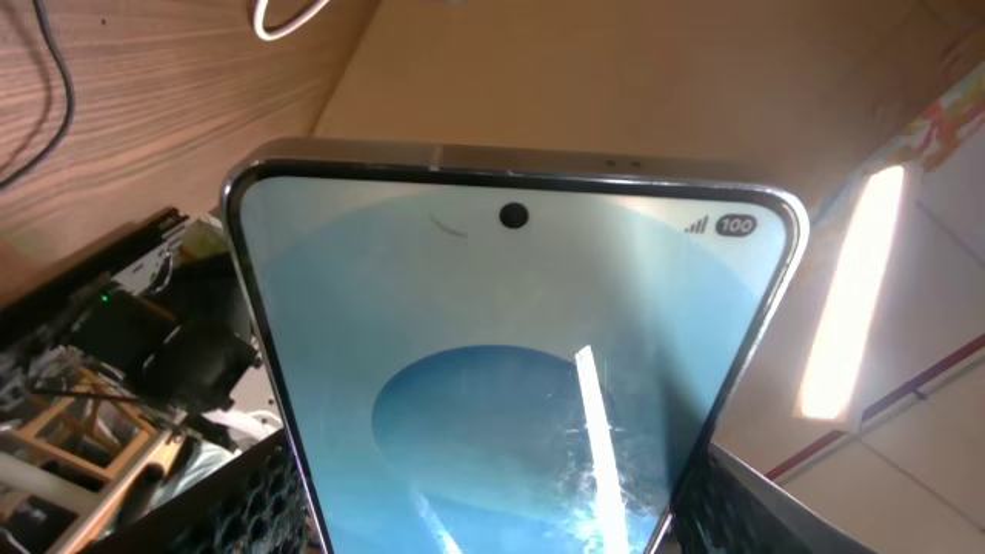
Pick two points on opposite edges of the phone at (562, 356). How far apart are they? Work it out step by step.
Real span ≈ 7.4 cm
Edge pixels: (262, 344), (745, 364)
Span in the image = √((745 - 262)² + (364 - 344)²) = 483 px
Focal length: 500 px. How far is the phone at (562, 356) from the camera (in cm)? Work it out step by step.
Depth = focal length × real span / span in the image = 500 × 7.4 / 483 = 7.7 cm
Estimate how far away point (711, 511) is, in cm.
7.9
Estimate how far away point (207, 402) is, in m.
0.436
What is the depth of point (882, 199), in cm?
207.8
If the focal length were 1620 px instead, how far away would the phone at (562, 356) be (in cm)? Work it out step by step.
Depth = focal length × real span / span in the image = 1620 × 7.4 / 483 = 24.8 cm
